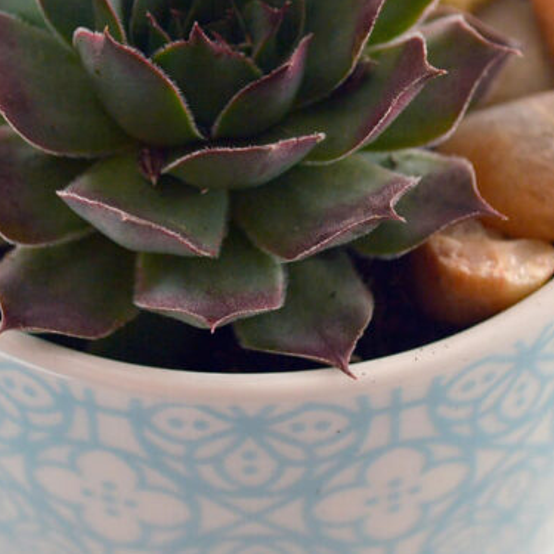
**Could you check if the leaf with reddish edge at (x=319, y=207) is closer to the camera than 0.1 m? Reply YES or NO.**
NO

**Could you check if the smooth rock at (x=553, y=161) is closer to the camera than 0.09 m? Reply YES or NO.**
NO

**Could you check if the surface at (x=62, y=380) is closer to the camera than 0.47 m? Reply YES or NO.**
YES

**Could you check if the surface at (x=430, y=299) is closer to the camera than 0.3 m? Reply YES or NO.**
YES

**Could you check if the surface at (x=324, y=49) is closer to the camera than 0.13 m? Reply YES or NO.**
NO

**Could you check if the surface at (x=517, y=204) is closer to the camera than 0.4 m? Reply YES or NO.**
YES

